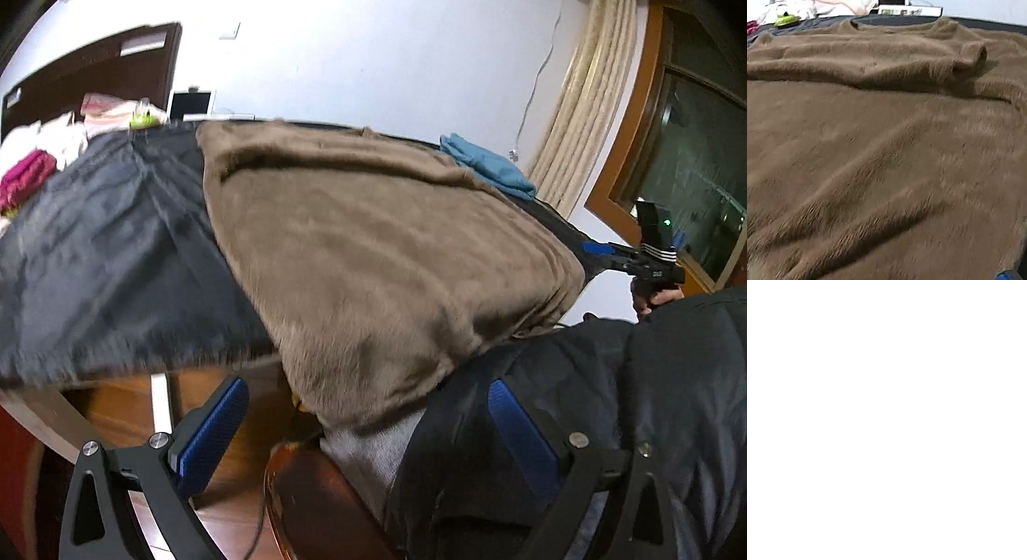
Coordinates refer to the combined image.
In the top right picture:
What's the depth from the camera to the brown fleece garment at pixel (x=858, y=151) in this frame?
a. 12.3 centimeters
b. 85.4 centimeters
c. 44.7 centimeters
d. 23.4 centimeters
d
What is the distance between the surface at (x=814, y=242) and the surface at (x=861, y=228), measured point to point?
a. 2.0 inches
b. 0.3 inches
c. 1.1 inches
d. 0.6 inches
c
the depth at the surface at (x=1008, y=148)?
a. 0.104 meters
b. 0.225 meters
b
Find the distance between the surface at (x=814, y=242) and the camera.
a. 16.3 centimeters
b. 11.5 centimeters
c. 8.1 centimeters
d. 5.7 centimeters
a
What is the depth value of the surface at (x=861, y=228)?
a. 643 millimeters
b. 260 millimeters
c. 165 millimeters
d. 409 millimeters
c
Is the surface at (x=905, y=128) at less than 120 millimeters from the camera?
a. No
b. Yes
a
